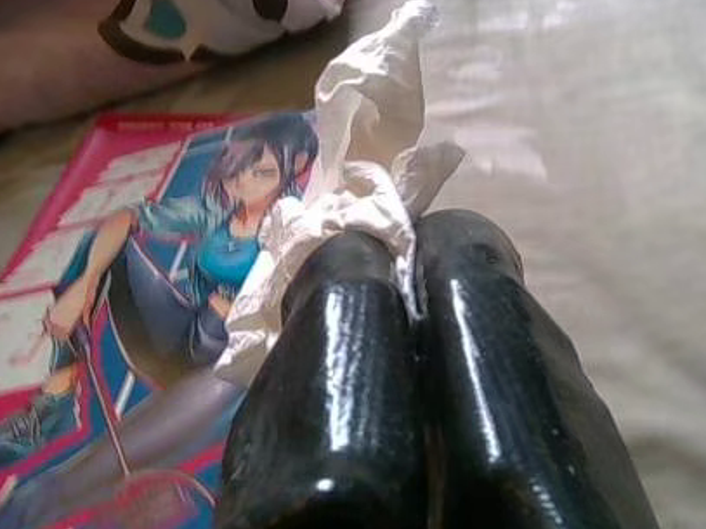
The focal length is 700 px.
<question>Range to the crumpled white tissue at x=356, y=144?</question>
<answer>11.3 cm</answer>
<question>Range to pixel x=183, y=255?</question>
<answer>21.6 cm</answer>
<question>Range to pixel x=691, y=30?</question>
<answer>23.1 cm</answer>
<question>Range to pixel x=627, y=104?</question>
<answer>21.8 cm</answer>
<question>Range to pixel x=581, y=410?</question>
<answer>6.2 cm</answer>
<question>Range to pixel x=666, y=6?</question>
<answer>24.1 cm</answer>
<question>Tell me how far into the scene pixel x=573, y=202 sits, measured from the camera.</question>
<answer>20.1 cm</answer>
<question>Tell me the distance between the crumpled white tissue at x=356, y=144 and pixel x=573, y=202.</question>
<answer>10.9 cm</answer>
